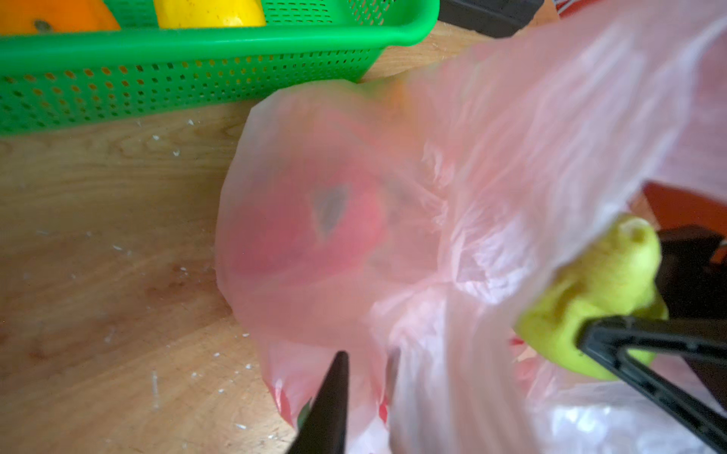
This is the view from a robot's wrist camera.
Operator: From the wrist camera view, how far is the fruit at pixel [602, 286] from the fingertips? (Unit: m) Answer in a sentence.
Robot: I'd put it at 0.103 m.
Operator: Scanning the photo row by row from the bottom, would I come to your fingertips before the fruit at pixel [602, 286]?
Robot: Yes.
